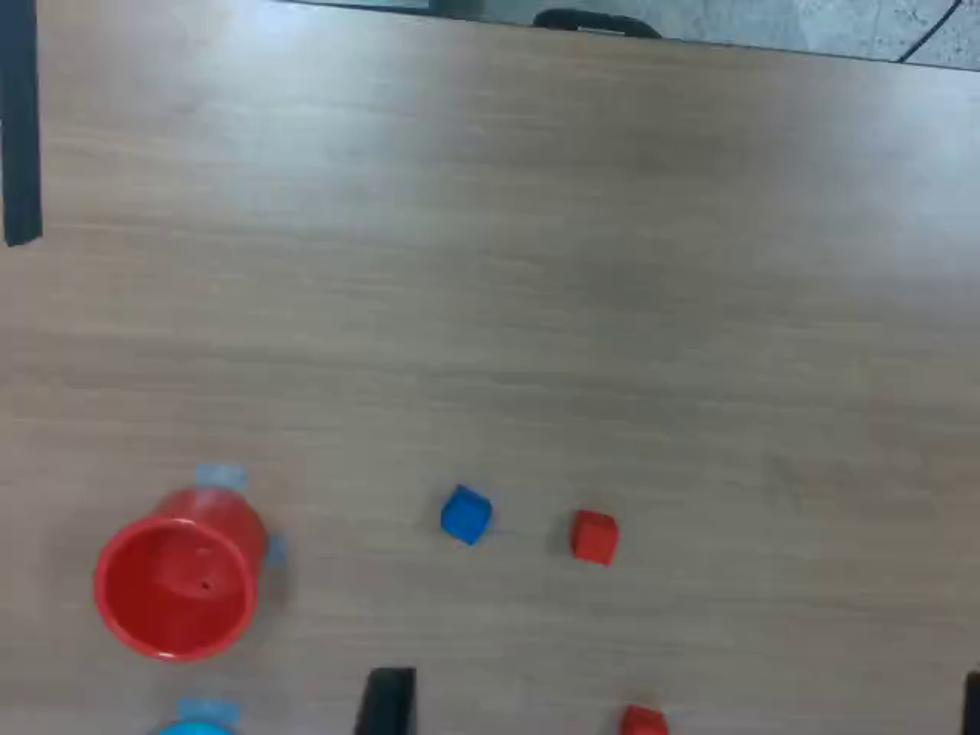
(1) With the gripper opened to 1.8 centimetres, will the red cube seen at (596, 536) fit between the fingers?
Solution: No.
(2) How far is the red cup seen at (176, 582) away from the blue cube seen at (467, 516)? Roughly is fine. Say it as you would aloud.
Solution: Twenty centimetres.
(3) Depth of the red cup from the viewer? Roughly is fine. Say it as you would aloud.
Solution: Sixty-four centimetres.
